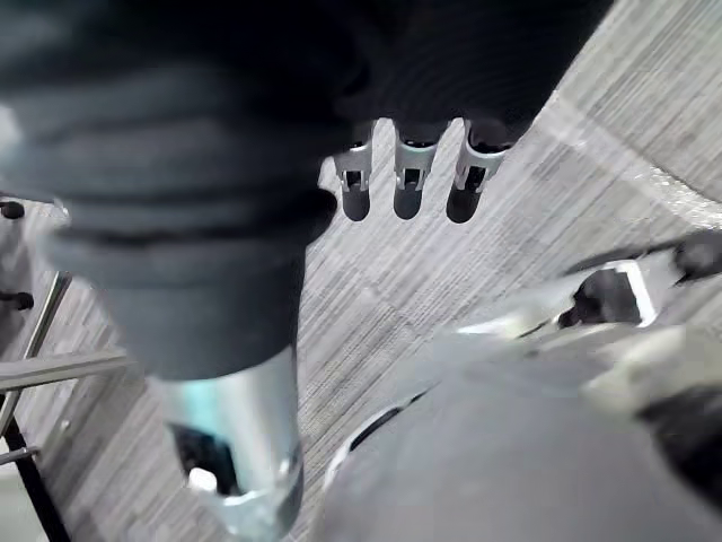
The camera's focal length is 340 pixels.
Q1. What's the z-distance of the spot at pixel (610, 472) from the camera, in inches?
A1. 3.6 inches

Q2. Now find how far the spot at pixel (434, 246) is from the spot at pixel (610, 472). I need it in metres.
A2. 0.532 metres

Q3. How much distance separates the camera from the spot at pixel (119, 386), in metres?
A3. 0.901 metres

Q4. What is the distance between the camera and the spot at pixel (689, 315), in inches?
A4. 18.8 inches

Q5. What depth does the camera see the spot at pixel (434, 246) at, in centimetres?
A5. 60.5 centimetres

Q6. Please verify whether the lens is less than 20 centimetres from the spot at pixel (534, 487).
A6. yes

